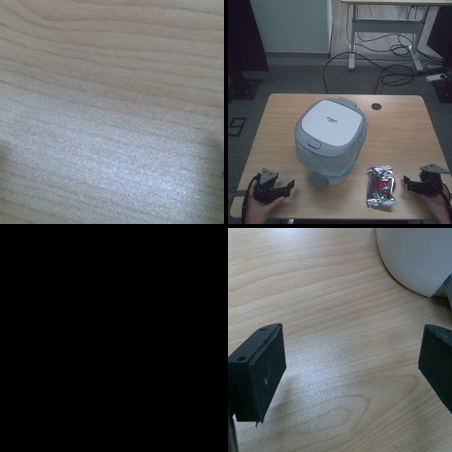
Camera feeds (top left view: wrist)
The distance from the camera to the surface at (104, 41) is 5.0 inches.
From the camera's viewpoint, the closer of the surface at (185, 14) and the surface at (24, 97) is the surface at (24, 97).
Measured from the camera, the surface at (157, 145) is 4.3 inches away.
